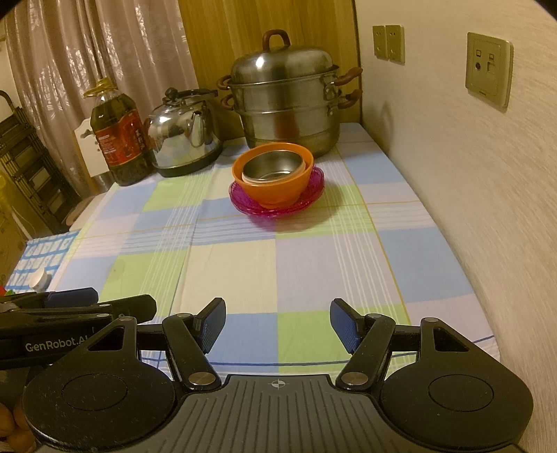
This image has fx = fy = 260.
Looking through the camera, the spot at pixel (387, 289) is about 0.337m away.
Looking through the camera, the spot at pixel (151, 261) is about 0.461m away.
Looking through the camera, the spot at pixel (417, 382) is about 0.052m away.
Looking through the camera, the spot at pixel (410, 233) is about 0.404m away.
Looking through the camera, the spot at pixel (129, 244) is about 0.509m away.
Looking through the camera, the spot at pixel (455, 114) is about 0.288m away.
